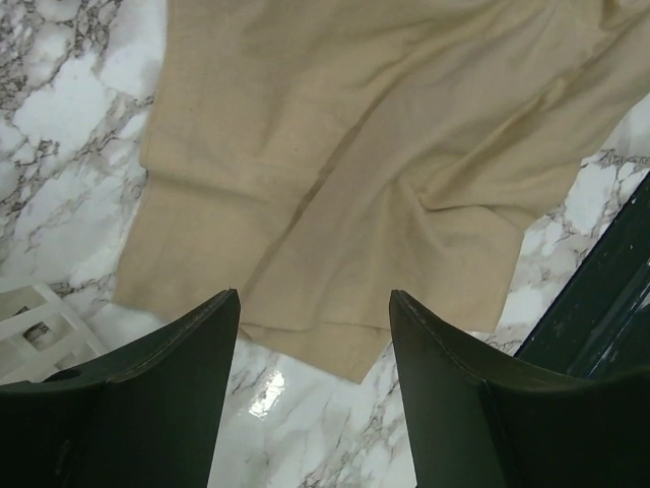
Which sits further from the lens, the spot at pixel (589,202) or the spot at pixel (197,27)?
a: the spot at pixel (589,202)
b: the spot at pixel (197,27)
a
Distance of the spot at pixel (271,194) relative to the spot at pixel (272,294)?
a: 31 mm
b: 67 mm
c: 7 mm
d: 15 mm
b
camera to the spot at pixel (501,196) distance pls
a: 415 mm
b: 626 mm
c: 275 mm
c
